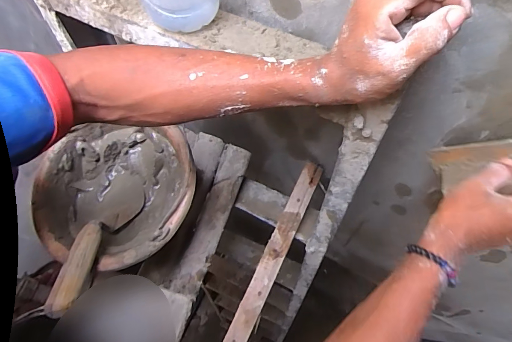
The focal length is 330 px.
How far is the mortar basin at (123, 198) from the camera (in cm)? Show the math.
Opposite edges: (31, 196), (194, 196)
Physical size ~ 26.2 cm
Size in pixels = 194 - 31 = 163 px
Distance = focal length * physical size / size in pixels = 330 * 26.2 / 163 = 53.0 cm
